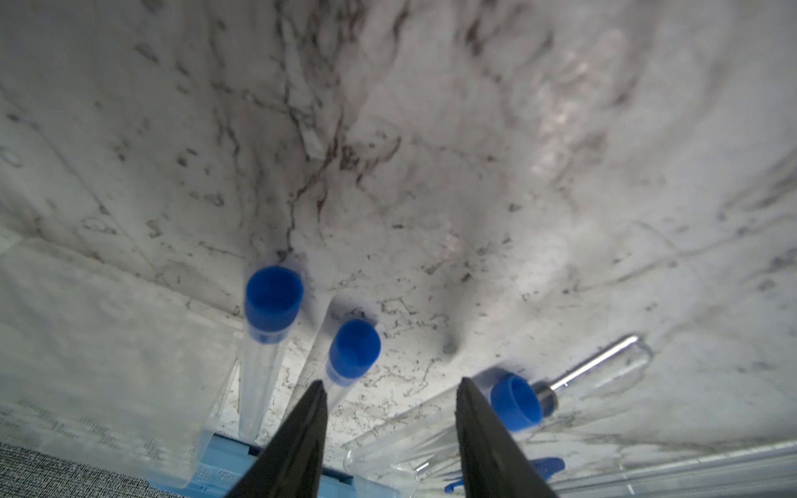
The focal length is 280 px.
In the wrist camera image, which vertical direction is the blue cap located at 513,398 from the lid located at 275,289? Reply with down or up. down
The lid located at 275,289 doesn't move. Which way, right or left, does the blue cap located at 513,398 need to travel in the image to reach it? left
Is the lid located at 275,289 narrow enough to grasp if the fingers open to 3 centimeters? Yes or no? yes
